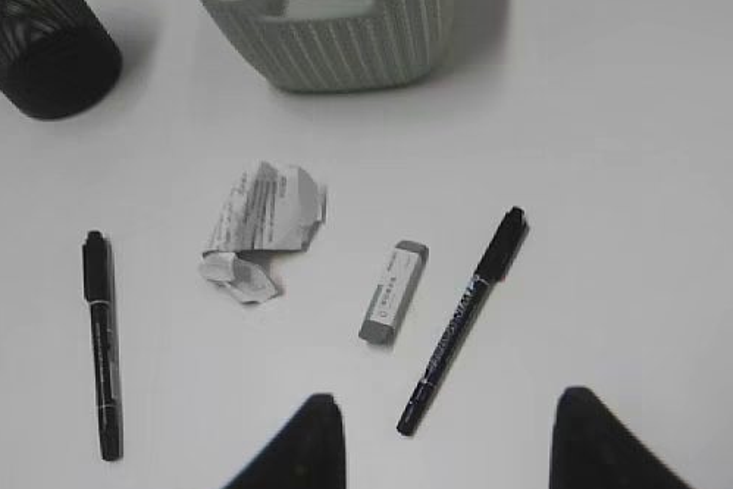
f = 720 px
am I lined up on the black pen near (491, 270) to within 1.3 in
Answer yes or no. no
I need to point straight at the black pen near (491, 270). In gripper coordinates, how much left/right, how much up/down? right by 1.0 in; down by 2.8 in
